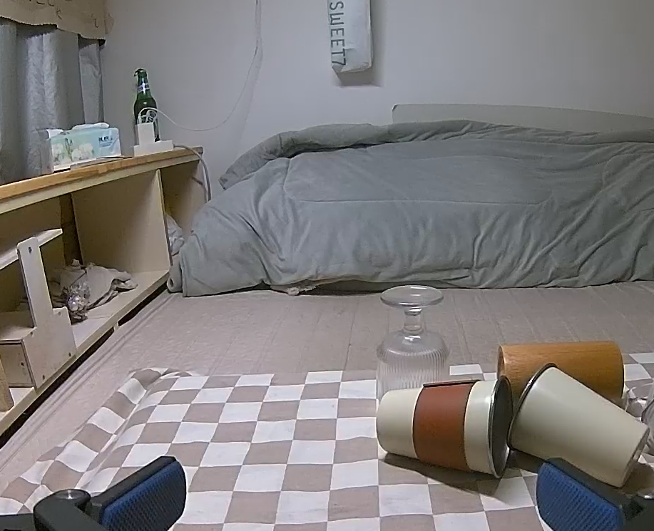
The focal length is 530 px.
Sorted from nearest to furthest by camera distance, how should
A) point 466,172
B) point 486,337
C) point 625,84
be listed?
1. point 486,337
2. point 466,172
3. point 625,84

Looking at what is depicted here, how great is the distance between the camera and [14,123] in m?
1.11

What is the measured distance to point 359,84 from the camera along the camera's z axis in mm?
1475

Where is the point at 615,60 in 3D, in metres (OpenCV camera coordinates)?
(0.864, -0.662, 1.384)

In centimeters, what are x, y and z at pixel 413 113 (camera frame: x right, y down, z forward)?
(23.9, -43.9, 147.2)

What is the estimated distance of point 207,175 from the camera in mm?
1564

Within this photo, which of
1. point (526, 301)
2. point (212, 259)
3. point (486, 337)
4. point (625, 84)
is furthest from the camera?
point (625, 84)

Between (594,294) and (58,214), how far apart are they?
4.117 ft

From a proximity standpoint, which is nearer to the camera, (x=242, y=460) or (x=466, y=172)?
(x=242, y=460)

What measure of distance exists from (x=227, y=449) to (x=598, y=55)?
153.3cm

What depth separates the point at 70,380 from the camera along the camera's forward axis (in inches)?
29.97

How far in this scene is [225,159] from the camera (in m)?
1.55

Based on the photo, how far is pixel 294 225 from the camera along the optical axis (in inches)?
46.05

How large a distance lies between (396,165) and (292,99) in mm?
411

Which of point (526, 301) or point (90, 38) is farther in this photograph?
point (90, 38)

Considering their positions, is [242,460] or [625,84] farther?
[625,84]

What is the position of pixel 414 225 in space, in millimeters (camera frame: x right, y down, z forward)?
(189, -89, 1158)

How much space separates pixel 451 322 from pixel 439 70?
833 mm

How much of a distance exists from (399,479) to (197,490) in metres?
0.17

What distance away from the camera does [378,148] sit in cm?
138.1

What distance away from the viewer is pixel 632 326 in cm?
87.3

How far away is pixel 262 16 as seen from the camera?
1.44 metres

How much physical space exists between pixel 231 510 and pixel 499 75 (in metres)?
1.42
